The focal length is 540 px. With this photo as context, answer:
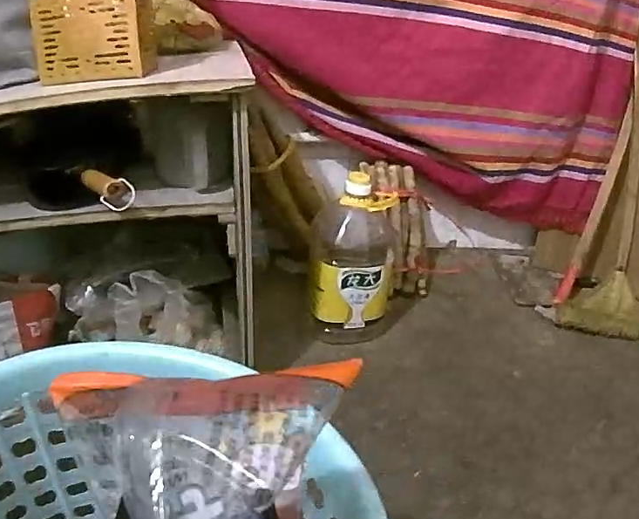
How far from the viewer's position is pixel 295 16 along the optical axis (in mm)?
958

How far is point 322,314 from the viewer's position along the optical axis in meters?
1.06

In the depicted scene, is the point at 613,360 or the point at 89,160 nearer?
the point at 89,160

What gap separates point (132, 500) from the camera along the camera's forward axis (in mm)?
101

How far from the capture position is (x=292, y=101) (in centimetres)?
109.3

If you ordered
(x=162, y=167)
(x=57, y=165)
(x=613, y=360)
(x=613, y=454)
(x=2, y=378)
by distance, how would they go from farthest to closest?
(x=613, y=360), (x=613, y=454), (x=162, y=167), (x=57, y=165), (x=2, y=378)

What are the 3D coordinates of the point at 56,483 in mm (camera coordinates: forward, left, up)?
(274, 156, -133)

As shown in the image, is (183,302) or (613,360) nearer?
(183,302)

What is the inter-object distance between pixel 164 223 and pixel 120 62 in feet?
1.32

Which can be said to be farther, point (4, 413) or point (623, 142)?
point (623, 142)

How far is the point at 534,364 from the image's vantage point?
3.624 feet

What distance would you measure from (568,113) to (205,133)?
2.983 ft

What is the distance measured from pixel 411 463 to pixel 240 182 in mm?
527

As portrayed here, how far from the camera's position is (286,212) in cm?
106.9

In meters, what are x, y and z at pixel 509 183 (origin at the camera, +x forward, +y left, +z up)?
(1.261, -0.472, 0.199)

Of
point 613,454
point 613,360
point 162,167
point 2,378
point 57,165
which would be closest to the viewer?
point 2,378

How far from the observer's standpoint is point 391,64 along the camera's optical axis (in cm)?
104.6

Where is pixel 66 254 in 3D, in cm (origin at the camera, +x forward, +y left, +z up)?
(94.7, 47.7, 2.2)

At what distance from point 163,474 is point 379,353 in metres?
0.99

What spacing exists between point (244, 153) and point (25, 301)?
0.50 metres

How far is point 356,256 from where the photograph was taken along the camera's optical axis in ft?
3.35

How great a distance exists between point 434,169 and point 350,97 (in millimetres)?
272

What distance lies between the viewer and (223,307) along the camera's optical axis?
1008 millimetres
